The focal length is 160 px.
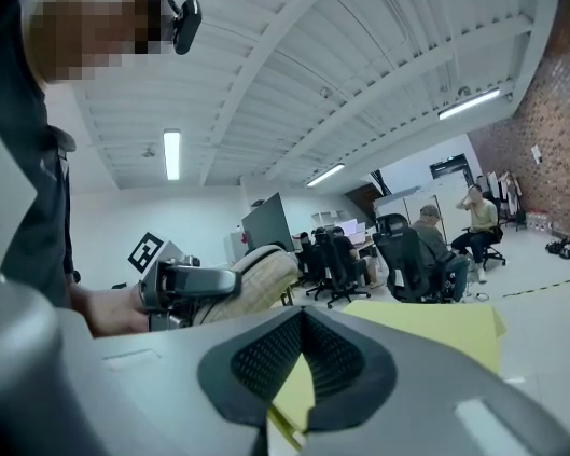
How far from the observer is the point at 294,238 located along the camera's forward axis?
300.9cm

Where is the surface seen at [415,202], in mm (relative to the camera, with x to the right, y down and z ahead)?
(3563, -722, 3633)

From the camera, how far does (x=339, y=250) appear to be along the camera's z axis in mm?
2149

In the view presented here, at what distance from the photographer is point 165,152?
171.1cm

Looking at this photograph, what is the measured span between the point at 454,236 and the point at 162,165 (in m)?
6.579

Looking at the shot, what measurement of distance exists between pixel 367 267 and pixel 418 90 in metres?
2.980

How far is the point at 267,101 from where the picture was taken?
1815mm

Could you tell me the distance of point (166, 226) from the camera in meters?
2.846

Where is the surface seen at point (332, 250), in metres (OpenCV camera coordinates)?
(0.633, 0.307, 2.118)

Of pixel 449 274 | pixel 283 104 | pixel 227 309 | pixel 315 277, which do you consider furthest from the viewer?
pixel 315 277

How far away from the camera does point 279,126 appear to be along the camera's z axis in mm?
2370

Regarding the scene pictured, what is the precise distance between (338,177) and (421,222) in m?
3.413

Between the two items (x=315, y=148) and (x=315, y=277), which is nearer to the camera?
(x=315, y=277)

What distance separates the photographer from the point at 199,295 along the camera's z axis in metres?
0.163

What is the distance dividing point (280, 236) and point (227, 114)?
1632 millimetres

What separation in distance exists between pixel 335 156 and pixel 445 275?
11.398 ft

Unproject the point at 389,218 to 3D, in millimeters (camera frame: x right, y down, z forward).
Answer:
(886, -83, 1219)

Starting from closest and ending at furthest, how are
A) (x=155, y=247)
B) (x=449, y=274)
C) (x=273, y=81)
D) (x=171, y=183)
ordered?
1. (x=155, y=247)
2. (x=449, y=274)
3. (x=273, y=81)
4. (x=171, y=183)

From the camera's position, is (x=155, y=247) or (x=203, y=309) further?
(x=155, y=247)

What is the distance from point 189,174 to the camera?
309.9cm

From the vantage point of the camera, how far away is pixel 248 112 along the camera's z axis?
76.55 inches

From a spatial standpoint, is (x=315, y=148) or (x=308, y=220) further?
(x=308, y=220)

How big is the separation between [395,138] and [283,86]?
2.617 metres
